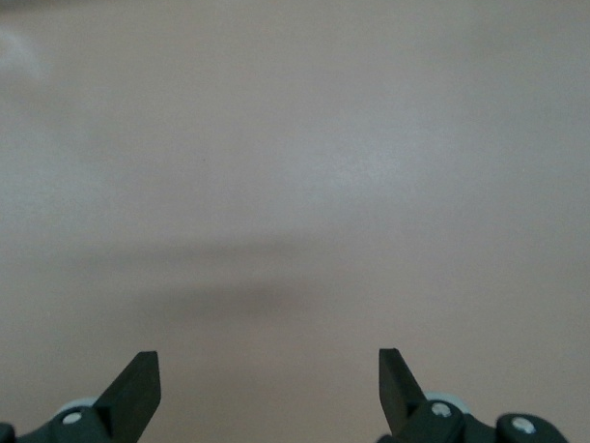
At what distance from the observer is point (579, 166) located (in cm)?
59.0

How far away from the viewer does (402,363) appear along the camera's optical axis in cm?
13.5

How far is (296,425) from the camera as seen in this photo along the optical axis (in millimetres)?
628

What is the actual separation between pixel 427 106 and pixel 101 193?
0.552 metres

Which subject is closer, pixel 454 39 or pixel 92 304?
pixel 454 39

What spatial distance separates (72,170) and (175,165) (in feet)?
0.576

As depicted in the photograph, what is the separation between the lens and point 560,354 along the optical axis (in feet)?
1.990

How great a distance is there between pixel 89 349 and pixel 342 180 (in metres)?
0.515

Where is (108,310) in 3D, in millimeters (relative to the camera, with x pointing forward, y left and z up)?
(630, 316, -152)

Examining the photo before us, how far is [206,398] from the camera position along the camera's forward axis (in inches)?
24.88

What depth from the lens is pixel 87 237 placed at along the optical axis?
626mm

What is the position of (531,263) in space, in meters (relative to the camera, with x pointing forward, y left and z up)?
(0.601, -0.383, -0.068)

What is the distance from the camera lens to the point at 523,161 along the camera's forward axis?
59.3 cm

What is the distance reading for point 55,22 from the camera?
1.996ft

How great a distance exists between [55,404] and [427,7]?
2.978 ft

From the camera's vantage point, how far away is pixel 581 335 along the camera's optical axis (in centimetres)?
60.4

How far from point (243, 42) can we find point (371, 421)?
65.9cm

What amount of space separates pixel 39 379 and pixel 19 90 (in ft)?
1.616

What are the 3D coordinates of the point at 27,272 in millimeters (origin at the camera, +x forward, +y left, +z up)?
(632, 457, -87)
